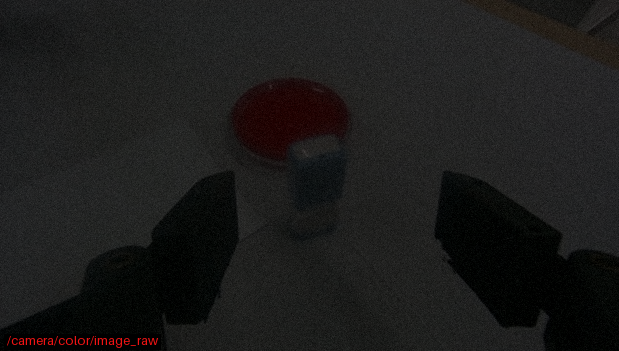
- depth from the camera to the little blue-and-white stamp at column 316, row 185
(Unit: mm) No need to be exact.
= 131
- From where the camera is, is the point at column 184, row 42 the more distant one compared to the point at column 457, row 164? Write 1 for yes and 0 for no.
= 1
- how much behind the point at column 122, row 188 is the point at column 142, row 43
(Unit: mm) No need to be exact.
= 97
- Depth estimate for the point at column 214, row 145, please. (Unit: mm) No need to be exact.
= 207
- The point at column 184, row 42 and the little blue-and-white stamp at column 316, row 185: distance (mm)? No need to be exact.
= 228
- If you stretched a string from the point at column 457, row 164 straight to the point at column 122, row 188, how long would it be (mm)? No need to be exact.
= 206
